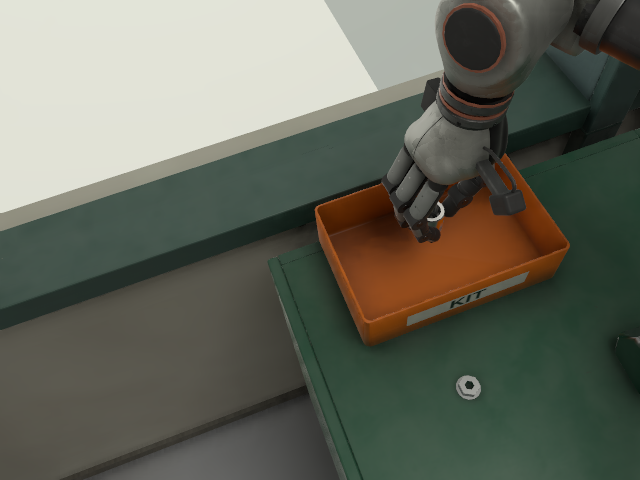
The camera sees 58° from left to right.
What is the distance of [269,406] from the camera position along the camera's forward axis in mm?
1342

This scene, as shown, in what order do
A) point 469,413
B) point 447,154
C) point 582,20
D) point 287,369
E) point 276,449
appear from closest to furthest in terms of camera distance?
1. point 582,20
2. point 447,154
3. point 469,413
4. point 287,369
5. point 276,449

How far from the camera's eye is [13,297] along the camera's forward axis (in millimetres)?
694

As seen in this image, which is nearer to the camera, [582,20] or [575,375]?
[582,20]

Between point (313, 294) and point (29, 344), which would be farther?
point (29, 344)

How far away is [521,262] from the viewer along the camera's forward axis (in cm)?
68.9

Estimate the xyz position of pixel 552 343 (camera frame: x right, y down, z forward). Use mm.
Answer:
(256, 114, 638)

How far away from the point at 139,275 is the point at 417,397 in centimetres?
37.1

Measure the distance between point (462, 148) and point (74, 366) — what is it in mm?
699

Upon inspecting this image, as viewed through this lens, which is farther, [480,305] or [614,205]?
[614,205]

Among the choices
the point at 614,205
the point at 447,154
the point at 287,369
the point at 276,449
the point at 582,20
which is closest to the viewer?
the point at 582,20

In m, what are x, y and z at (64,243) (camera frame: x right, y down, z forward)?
(-0.322, 0.004, 0.729)

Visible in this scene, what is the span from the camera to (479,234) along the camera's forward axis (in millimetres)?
713

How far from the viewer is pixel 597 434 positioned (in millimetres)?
586

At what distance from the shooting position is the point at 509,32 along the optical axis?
0.39 m

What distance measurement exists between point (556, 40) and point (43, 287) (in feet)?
2.01

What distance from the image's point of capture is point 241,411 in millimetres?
1320

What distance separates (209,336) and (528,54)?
724 mm

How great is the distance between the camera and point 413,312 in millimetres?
610

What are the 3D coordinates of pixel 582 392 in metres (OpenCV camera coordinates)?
(0.276, 0.160, 0.608)

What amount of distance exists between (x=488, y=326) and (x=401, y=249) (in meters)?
0.14

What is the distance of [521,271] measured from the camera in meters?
0.62

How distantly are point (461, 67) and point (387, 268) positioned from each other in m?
0.32
